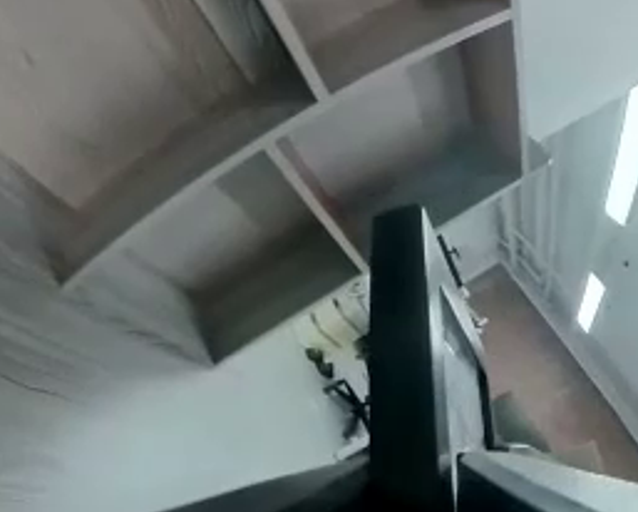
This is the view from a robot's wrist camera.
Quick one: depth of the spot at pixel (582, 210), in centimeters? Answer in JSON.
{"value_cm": 273.4}
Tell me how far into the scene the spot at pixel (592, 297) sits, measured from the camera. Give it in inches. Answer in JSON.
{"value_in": 121.1}
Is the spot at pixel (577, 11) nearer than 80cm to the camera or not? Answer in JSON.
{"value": true}
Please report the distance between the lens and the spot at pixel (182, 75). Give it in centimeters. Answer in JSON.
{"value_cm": 38.5}
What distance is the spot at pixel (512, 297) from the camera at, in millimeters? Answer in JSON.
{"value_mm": 4508}
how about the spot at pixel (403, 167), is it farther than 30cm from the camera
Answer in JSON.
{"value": true}
